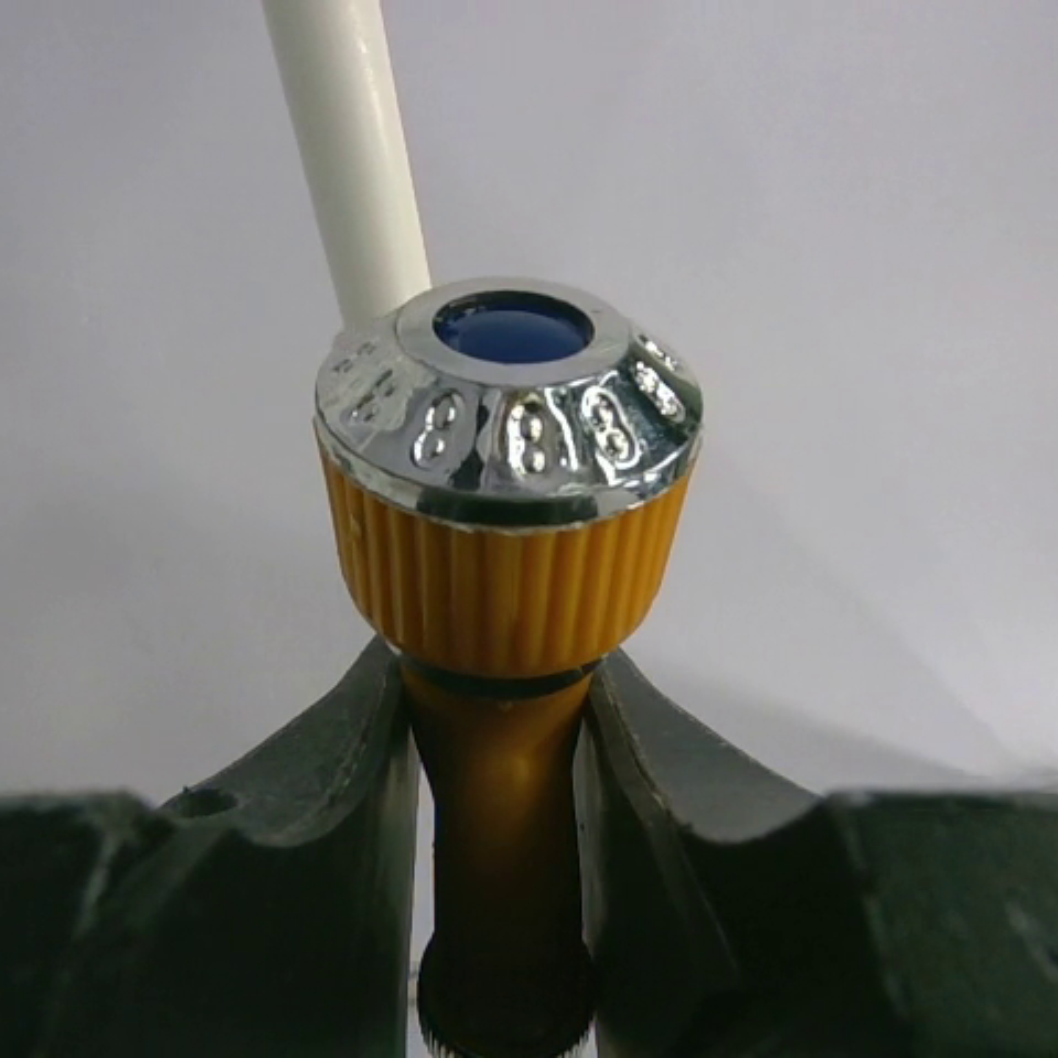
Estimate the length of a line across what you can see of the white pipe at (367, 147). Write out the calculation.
Physical span: about 2.5 cm
Endpoints: (303, 163), (404, 139)
Span in the image = sqrt((404 - 303)^2 + (163 - 139)^2) = 104 px
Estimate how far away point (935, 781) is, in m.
0.80
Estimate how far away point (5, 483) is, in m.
0.57
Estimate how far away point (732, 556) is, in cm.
68.7
